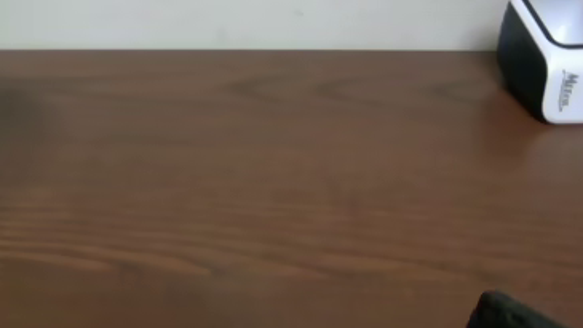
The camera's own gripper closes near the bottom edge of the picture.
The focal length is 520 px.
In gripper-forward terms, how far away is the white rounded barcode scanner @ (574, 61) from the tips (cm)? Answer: About 33.1 cm along the axis.
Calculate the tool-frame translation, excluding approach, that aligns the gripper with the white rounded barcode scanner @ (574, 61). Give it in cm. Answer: It's 28.9 cm to the right and 5.8 cm down in the gripper's frame.
